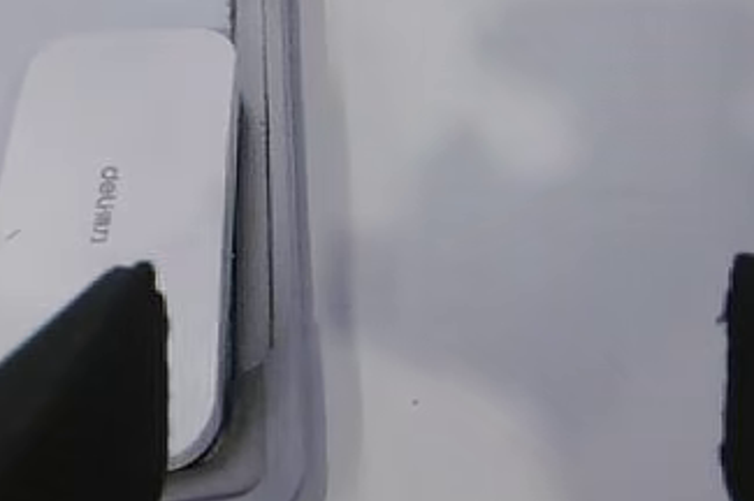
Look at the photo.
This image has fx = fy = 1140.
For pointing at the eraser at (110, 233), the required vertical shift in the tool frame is down.
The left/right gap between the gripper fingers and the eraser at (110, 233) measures 8 cm to the left.
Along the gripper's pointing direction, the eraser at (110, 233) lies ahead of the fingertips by 16 cm.
